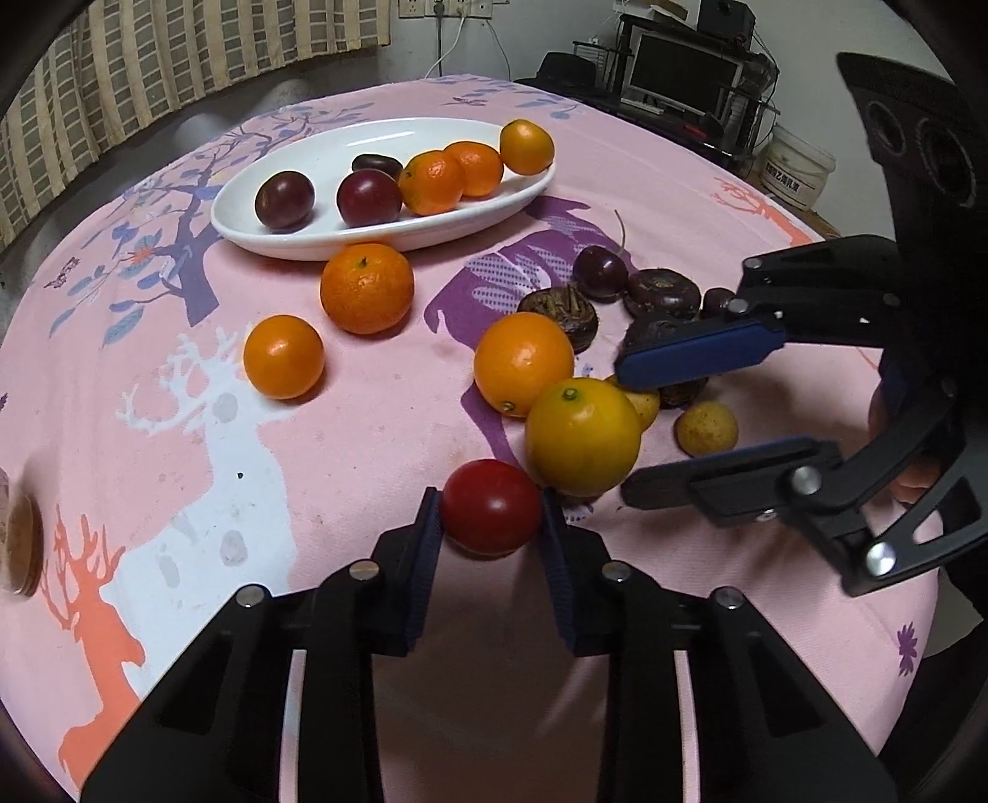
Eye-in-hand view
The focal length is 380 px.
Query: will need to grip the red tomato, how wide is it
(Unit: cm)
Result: Around 3.0 cm
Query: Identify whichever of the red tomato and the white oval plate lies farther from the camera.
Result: The white oval plate
